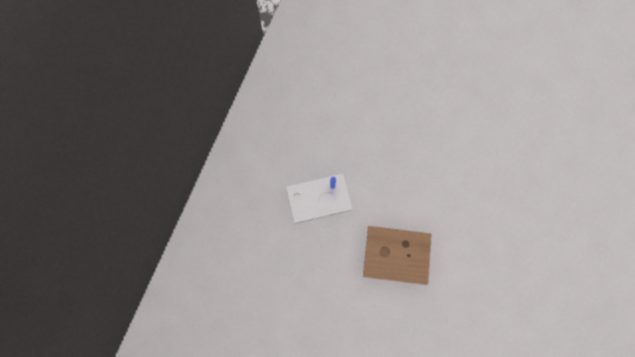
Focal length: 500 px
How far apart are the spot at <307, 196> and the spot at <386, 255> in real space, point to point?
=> About 17 centimetres.
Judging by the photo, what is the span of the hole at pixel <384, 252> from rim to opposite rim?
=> About 2 centimetres.
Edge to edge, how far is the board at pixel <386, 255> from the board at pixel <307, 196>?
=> About 4 centimetres.
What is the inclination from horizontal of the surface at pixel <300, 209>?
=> About 0 deg.
